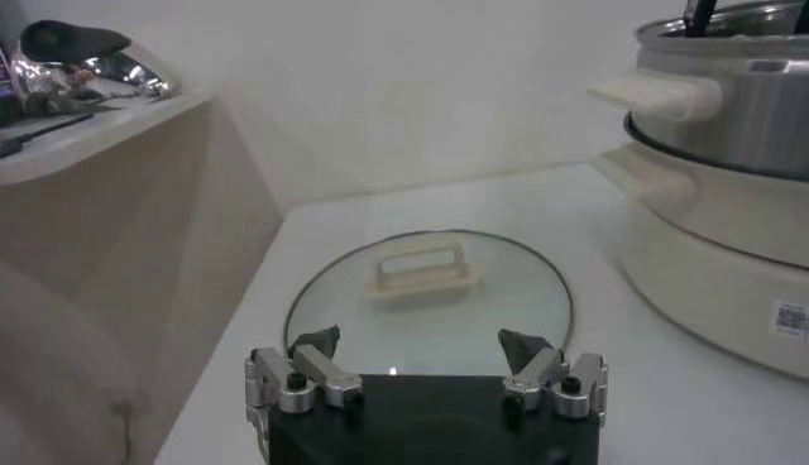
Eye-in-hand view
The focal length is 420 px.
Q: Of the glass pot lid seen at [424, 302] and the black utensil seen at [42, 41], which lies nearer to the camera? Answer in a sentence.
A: Pretty sure it's the glass pot lid.
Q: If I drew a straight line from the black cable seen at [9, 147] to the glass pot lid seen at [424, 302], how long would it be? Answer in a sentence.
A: I'd say 38.8 cm.
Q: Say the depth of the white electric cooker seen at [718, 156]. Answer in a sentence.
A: That's 25.5 cm.
